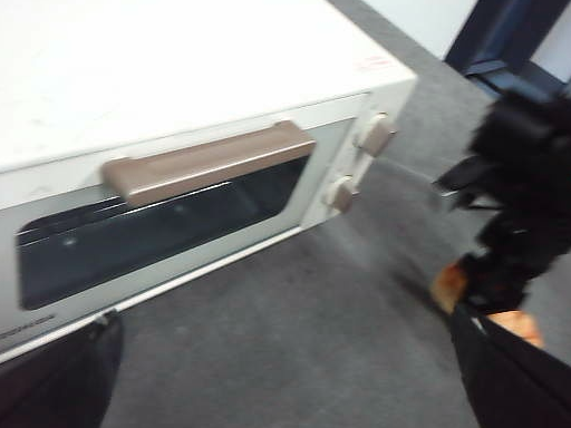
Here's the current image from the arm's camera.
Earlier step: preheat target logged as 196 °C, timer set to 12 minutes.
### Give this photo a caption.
A small white oven with a metallic handle and two knobs sits on a dark grey surface.

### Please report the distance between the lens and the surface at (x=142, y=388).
around 380 mm

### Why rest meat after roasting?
Resting lets the juices redistribute so that less runs out when the meat is cut.

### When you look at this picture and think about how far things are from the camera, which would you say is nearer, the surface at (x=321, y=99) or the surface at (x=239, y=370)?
the surface at (x=321, y=99)

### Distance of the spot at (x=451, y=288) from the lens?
around 499 mm

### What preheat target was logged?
196 °C.

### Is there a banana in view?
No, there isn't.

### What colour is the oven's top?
White.

